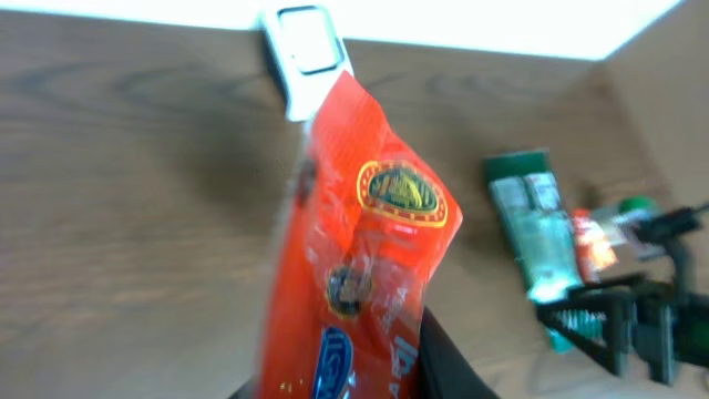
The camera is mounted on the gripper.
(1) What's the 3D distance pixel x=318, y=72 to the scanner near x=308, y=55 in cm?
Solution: 2.3
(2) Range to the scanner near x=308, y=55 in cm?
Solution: 44.1
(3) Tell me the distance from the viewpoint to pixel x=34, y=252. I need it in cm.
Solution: 32.8
